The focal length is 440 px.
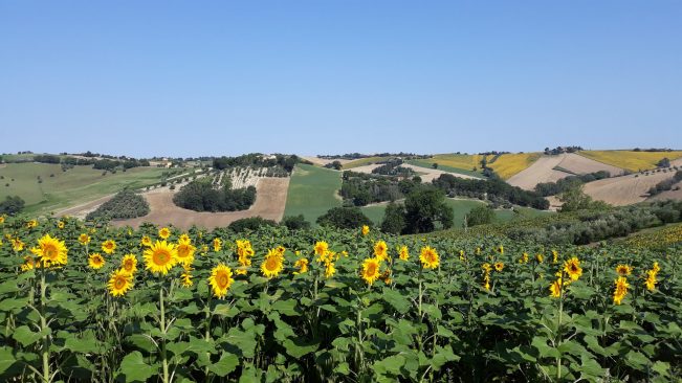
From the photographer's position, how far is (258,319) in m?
5.73

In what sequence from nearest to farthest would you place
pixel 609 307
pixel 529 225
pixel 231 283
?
pixel 231 283
pixel 609 307
pixel 529 225

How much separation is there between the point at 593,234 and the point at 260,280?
40855 mm

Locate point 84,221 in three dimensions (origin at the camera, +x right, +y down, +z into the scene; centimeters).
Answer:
(-909, 106, 1550)

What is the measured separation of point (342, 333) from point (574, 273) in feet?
9.79

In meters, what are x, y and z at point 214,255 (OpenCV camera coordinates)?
(-1.85, 0.94, 6.39)

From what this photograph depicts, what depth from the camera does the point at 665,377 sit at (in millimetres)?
4406

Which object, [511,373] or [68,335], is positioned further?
[511,373]

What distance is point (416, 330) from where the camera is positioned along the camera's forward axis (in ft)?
14.9

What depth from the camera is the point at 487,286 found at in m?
6.97

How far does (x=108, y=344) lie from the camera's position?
414cm

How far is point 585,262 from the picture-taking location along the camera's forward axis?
9328mm

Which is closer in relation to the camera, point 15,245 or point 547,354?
point 547,354

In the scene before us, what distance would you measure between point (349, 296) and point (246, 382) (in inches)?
75.2

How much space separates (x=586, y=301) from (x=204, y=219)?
68542 mm

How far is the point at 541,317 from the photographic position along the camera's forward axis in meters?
4.55

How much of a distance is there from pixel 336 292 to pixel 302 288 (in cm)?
44

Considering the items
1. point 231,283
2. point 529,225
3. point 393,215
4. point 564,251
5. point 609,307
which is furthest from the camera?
point 393,215

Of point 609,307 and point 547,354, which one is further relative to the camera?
point 609,307

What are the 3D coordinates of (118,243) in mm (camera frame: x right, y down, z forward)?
(-5552, 1296, 10938)

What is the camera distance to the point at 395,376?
4125 mm

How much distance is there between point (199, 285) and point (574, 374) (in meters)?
4.03

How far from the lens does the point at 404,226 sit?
7731 cm
